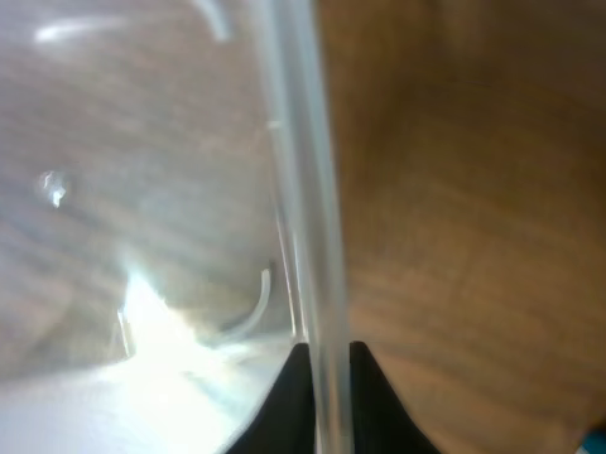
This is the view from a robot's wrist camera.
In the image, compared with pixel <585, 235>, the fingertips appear lower.
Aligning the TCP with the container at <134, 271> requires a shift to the left.
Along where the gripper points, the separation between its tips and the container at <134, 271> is 7.1 cm.
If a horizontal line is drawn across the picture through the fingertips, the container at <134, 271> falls above it.
